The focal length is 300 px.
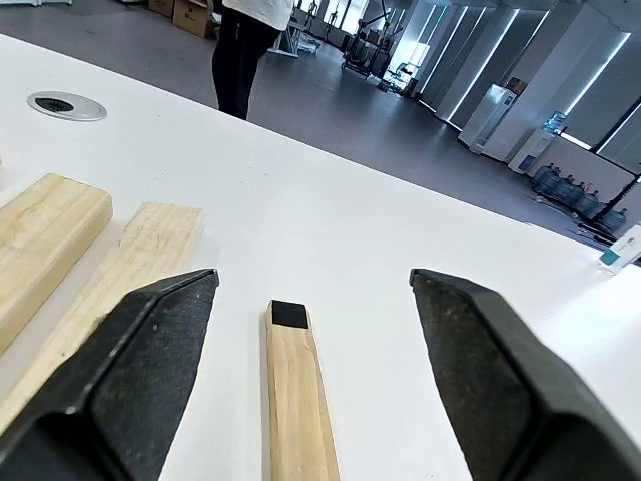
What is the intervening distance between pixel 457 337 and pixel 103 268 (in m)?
0.151

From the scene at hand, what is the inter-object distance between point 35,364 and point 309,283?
0.149 metres

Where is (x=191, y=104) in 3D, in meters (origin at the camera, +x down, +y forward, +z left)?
(-0.195, 0.383, 0.157)

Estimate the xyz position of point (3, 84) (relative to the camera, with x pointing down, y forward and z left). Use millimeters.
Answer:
(-158, 265, 283)

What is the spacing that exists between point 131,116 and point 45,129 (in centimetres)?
8.3

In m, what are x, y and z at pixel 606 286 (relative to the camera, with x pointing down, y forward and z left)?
(0.040, 0.462, -0.442)

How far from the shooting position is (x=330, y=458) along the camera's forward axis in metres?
0.124

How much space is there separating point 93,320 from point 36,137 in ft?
0.658

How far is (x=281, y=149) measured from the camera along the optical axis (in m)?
0.384

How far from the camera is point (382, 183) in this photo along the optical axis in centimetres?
42.7

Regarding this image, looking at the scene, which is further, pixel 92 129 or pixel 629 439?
pixel 92 129

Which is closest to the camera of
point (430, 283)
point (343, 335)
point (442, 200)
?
point (430, 283)

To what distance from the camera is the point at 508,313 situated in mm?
65

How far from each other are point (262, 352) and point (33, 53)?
0.434 m

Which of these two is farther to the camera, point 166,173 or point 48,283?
point 166,173

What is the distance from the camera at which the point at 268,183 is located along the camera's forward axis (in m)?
0.308

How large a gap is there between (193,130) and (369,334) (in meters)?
0.286

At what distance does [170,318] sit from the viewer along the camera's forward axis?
0.233 feet

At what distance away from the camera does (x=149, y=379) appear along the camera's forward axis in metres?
0.063

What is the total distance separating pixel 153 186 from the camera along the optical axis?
0.237m

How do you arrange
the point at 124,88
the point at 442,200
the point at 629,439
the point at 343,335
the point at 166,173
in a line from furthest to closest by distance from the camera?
the point at 442,200, the point at 124,88, the point at 166,173, the point at 343,335, the point at 629,439

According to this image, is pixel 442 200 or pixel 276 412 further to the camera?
pixel 442 200

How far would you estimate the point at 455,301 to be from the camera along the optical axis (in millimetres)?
72
